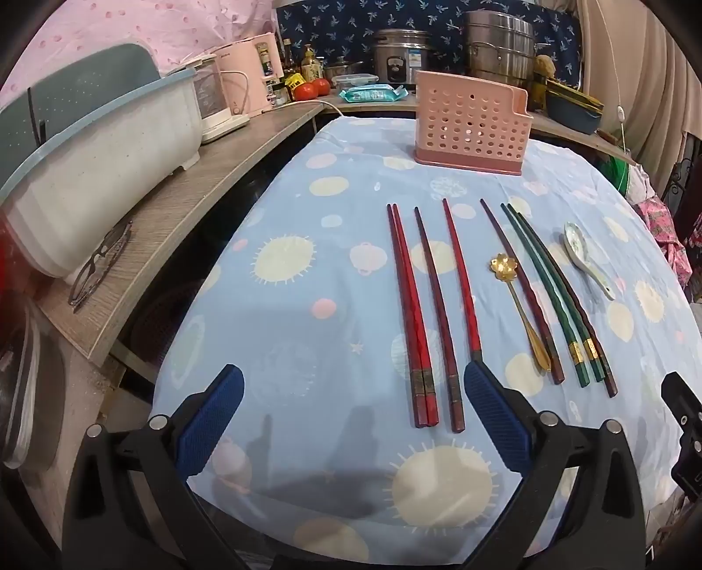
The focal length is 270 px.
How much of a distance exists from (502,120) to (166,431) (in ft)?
1.516

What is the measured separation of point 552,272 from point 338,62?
4.022ft

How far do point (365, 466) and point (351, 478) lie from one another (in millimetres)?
12

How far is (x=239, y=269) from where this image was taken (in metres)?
0.260

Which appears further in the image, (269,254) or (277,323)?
(269,254)

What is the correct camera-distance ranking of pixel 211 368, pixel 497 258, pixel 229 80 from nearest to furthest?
pixel 211 368 → pixel 497 258 → pixel 229 80

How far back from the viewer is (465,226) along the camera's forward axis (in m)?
0.275

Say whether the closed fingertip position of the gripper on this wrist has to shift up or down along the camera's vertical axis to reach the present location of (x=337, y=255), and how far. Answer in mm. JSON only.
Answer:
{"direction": "up", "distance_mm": 63}

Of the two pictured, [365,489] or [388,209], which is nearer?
[365,489]

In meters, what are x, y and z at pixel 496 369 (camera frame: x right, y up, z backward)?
(0.105, -0.062, -0.169)

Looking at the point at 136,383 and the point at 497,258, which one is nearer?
the point at 497,258

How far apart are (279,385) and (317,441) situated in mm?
49

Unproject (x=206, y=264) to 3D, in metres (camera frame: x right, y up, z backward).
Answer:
(-0.361, 0.050, -0.604)

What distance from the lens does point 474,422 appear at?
0.147 m

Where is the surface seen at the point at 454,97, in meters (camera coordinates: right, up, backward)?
(0.142, 0.258, -0.288)

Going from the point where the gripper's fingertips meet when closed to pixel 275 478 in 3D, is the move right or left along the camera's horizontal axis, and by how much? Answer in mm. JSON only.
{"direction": "left", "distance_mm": 49}

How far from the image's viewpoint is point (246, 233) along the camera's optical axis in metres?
0.299

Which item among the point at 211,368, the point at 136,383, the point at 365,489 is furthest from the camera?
the point at 136,383

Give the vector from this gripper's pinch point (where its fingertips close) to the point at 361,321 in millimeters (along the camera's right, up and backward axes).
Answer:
(8, 6, -78)

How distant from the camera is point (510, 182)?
0.336m

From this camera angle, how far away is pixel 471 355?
0.584ft

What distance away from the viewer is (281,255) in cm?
26.5

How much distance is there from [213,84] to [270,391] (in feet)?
2.195

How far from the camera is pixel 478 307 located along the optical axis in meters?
0.207

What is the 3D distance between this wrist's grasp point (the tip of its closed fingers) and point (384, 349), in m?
0.067

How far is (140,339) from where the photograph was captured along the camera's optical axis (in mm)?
409

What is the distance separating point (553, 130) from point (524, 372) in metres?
0.787
